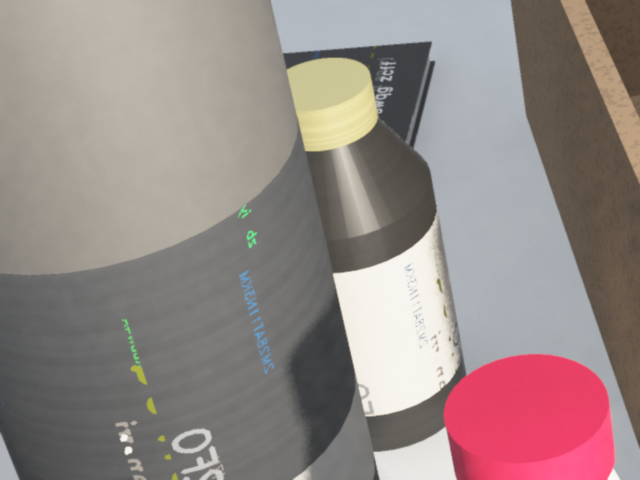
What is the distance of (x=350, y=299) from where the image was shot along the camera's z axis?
46.1cm

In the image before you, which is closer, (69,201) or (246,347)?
(69,201)

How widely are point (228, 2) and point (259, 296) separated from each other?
6.6cm

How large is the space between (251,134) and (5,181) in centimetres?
5.1

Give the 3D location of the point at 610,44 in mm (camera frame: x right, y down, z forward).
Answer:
(113, -76, 620)

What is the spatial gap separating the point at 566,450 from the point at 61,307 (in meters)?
0.111

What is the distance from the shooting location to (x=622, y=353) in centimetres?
47.1

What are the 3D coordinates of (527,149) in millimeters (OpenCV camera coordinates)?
(81, -35, 622)

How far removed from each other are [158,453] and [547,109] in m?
0.250

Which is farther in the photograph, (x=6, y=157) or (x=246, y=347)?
(x=246, y=347)

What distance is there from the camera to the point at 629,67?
2.055 feet

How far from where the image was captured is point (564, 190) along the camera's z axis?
0.548m

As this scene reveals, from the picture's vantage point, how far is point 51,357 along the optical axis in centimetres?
33.8

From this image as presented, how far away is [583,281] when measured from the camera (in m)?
0.543

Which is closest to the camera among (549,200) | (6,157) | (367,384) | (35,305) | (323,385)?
(6,157)

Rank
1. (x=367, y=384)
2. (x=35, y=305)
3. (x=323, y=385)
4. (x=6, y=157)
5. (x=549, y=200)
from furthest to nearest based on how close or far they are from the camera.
(x=549, y=200), (x=367, y=384), (x=323, y=385), (x=35, y=305), (x=6, y=157)

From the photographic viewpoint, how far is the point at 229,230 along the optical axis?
331 mm

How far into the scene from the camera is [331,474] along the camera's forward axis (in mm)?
380

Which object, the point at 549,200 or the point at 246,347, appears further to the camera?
the point at 549,200

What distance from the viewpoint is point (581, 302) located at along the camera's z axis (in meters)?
0.536

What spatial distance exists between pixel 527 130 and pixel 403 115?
1.96 inches

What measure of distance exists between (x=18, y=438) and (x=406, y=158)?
15.1cm

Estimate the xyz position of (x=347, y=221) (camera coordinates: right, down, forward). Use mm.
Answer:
(8, -5, 449)
